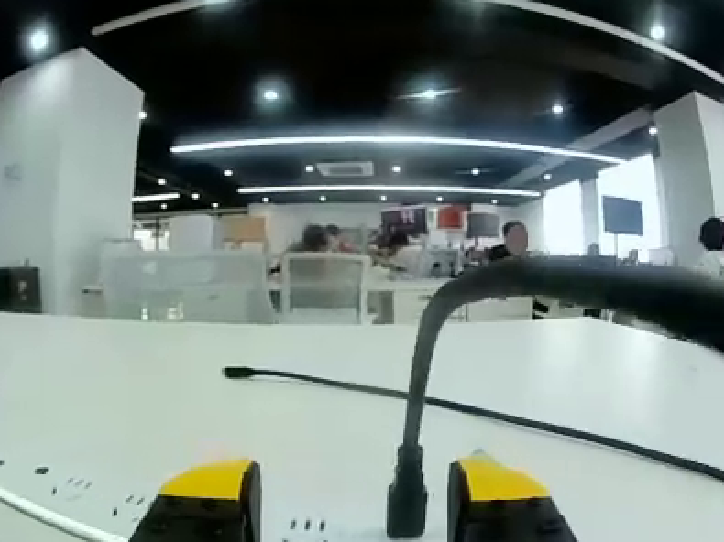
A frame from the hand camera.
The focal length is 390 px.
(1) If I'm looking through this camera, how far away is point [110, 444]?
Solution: 0.202 meters.
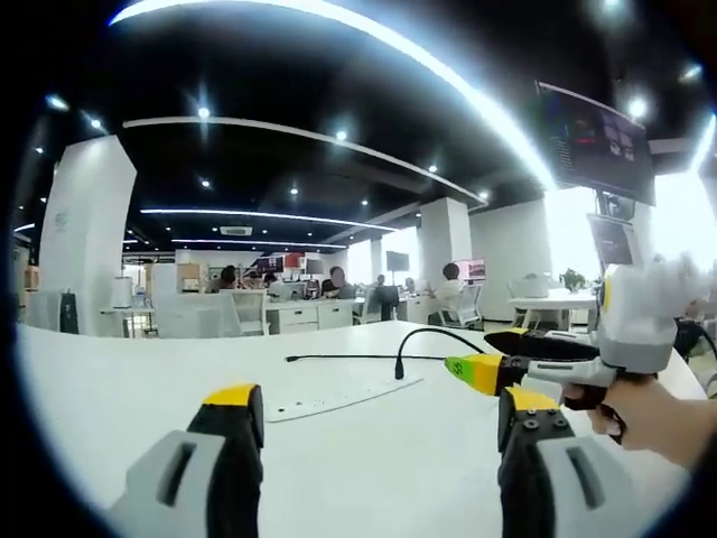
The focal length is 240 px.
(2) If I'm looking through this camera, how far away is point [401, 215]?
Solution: 5.960 meters.
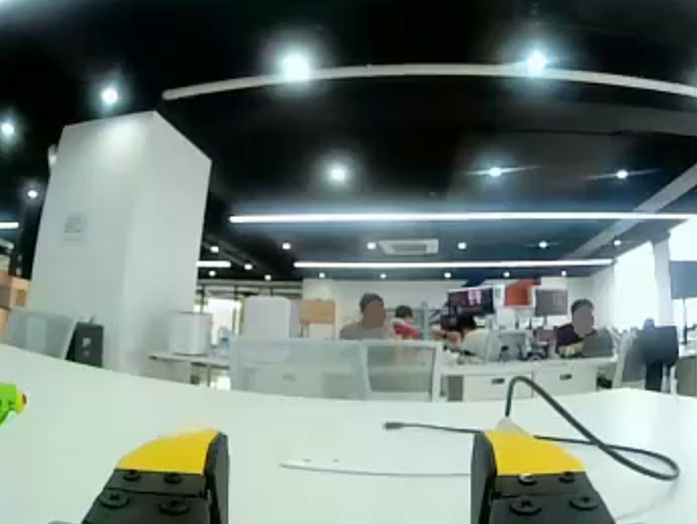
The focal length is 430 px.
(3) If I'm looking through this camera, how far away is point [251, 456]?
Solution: 0.483 meters.
